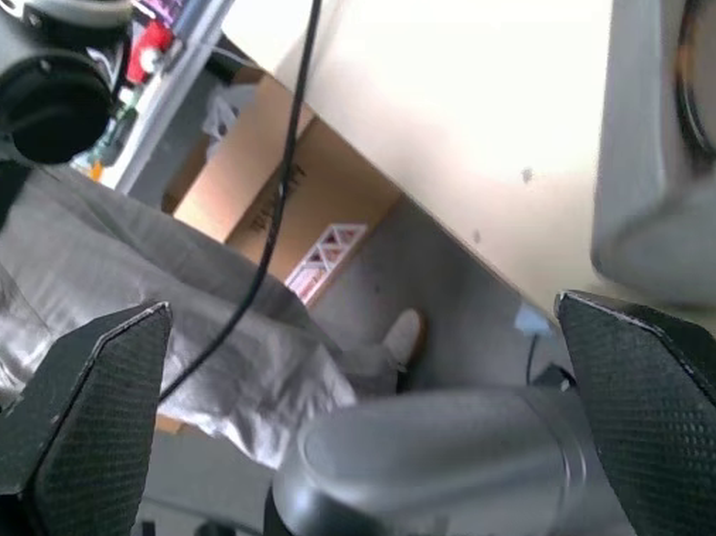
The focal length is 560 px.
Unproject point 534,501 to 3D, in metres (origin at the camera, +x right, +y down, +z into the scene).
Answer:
(0.111, 0.147, 0.356)

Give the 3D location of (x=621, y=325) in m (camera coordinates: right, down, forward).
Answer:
(0.039, 0.009, 0.085)

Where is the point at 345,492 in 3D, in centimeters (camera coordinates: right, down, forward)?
(-0.7, 13.0, 32.0)

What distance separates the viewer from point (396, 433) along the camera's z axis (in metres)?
0.341

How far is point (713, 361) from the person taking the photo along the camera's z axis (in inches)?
2.82

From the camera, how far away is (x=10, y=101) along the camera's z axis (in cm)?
23.8

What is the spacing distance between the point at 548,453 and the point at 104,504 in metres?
0.330

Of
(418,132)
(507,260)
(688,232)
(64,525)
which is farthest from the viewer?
(418,132)

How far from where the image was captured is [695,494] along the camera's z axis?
0.069m

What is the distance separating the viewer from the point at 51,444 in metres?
0.058

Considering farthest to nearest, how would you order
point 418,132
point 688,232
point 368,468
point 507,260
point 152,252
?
1. point 152,252
2. point 368,468
3. point 418,132
4. point 507,260
5. point 688,232

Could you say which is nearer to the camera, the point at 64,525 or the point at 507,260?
the point at 64,525

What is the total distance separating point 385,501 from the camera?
32.0 cm

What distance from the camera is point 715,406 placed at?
0.219ft

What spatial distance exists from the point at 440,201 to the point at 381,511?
8.95 inches

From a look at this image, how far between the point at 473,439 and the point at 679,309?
261 millimetres

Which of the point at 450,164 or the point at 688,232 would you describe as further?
the point at 450,164

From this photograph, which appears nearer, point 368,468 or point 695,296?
point 695,296

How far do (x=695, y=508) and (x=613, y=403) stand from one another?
0.020m

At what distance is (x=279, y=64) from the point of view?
32.6 centimetres

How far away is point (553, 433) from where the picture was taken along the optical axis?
0.358 m

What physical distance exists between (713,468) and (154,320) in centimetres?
8.2
